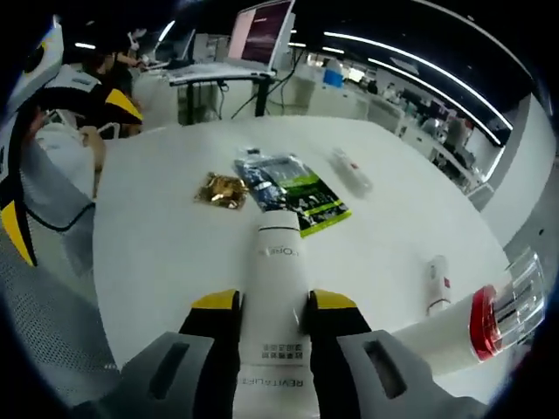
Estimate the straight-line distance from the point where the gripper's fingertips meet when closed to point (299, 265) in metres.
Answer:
0.019

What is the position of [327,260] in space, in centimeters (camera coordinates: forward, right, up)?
(19.4, 5.7, -5.4)

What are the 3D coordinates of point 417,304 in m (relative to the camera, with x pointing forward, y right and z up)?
(0.164, 0.181, -0.120)

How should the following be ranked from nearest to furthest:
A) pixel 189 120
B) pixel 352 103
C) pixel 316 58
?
pixel 189 120
pixel 352 103
pixel 316 58

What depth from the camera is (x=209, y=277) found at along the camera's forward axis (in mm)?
156

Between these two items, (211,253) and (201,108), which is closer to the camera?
(211,253)

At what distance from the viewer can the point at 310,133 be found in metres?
0.452

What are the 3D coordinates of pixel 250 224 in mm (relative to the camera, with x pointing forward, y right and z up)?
(209, -29, -16)

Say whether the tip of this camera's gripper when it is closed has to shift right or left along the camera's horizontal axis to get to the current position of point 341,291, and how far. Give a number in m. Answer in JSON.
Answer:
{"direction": "right", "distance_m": 0.056}

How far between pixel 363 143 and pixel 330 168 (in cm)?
27.3

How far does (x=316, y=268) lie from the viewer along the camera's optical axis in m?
0.184

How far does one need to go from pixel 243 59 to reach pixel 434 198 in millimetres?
717

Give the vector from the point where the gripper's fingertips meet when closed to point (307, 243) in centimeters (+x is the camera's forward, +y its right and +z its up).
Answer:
(7.8, 2.5, 1.9)

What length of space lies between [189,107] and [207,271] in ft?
5.141

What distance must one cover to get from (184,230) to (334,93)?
8.833 feet

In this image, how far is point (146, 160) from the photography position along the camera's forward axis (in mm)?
260

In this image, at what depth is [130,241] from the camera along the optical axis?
0.158 m

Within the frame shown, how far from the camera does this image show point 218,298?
0.090 meters

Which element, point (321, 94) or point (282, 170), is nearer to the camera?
point (282, 170)

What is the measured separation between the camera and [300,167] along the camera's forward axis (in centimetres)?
31.0

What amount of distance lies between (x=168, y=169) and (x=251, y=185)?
13.9cm

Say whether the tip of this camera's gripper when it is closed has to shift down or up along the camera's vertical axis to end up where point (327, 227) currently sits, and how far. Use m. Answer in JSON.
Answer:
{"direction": "up", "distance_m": 0.035}

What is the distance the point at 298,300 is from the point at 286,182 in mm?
196

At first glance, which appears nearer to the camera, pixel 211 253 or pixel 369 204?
pixel 211 253

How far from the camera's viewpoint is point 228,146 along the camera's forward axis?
12.80 inches

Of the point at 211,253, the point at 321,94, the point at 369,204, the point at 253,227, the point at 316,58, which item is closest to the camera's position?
the point at 211,253

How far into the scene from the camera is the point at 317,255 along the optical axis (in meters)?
0.196
